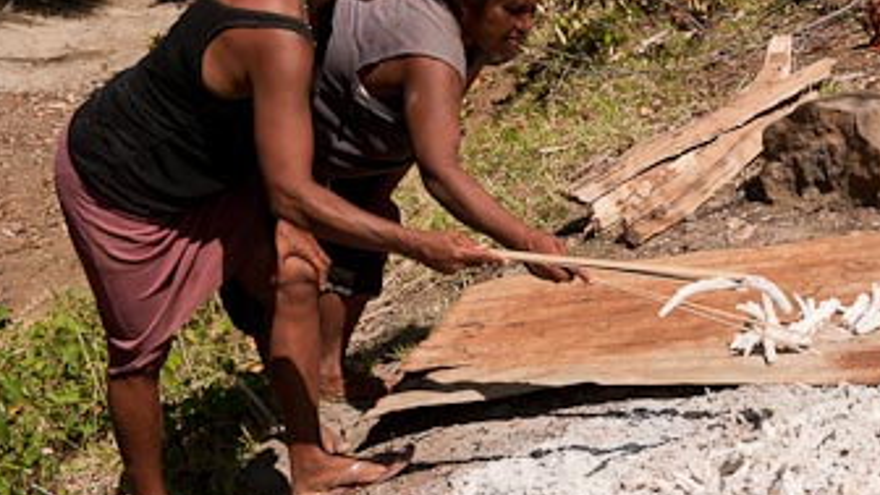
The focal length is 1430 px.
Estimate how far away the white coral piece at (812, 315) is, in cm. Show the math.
Opposite edges: (796, 305), (842, 305)
True span: about 11.4 cm
Span in pixels = 842 - 796 = 46 px
Depth = focal length * true span / span in pixels = 1430 * 11.4 / 46 = 354.4 cm
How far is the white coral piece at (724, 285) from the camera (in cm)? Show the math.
Opposite edges: (660, 308), (792, 305)
True span: about 32.6 cm
Span in pixels = sqrt((792 - 660)^2 + (308 - 305)^2) = 132 px
Depth = focal length * true span / span in pixels = 1430 * 32.6 / 132 = 353.2 cm
